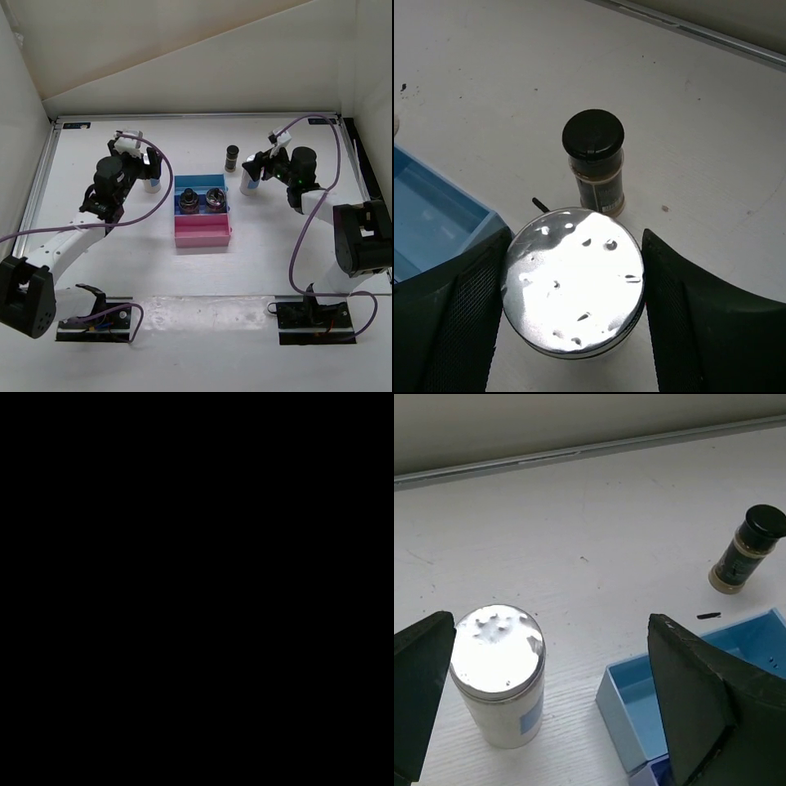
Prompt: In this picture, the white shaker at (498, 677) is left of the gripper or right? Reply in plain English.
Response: Left!

